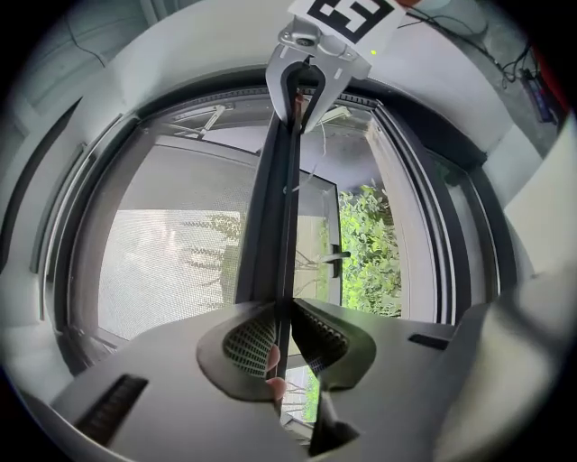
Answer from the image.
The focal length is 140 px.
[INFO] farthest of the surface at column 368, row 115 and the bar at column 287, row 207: the surface at column 368, row 115
